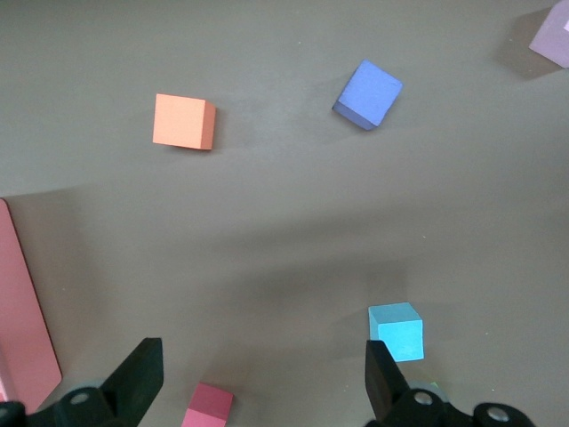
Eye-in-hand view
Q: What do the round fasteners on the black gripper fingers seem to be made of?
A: Metal
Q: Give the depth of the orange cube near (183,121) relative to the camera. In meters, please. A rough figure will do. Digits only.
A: 0.42
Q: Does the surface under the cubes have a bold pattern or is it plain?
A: The surface is plain, with no bold pattern.
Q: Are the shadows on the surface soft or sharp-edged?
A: Mostly soft
